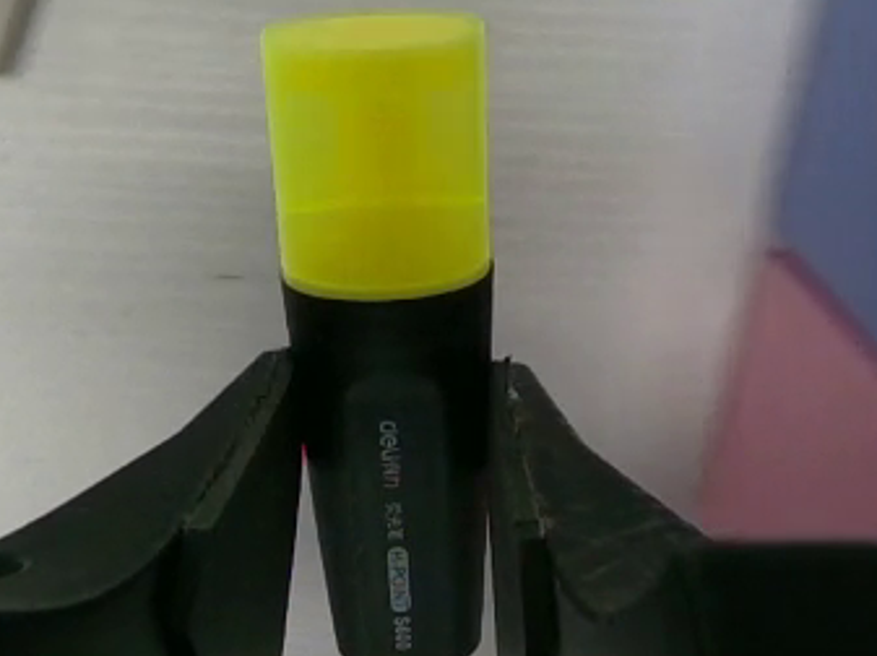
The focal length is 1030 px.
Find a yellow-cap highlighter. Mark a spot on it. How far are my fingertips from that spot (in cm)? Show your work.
Where the fingertips would meet: at (396, 382), depth ~ 14.9 cm
Yellow-cap highlighter: at (376, 95), depth ~ 11.4 cm
Forward = object depth - fingertip depth = 11.4 - 14.9 = -3.5 cm
Right of the fingertips ~ -0.1 cm
Down from the fingertips ~ -3.6 cm
Straight-line distance = sqrt(forward**2 + right**2 + down**2) = sqrt((-3.5)**2 + (-0.1)**2 + (-3.6)**2) = 5.0 cm
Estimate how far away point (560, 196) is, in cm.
18.2
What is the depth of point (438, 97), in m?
0.117
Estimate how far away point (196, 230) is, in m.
0.182
